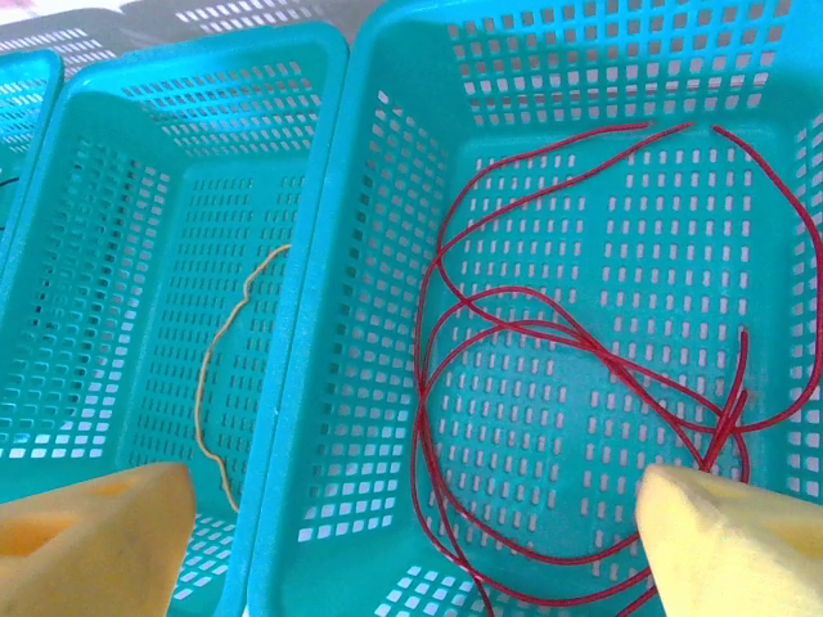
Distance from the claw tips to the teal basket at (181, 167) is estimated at 44.7 centimeters.
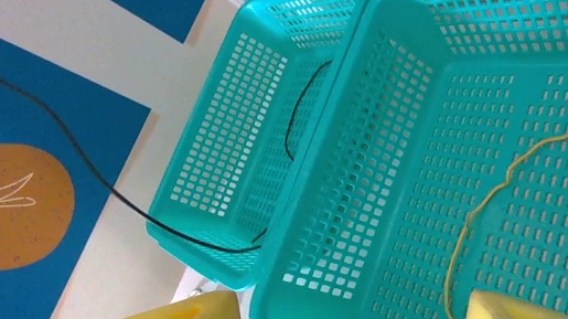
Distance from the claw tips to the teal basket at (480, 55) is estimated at 38.1 centimeters.
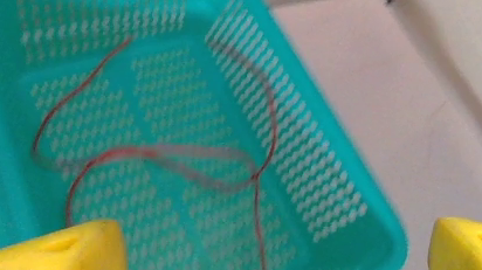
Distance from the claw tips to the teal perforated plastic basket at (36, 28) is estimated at 39.1 centimeters.
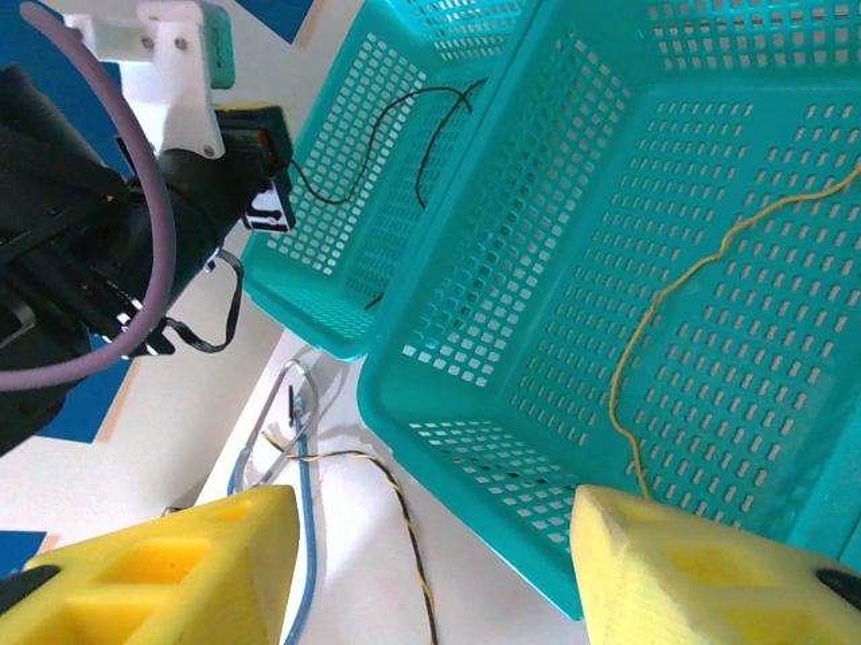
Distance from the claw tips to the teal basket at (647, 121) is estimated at 38.3 centimeters.
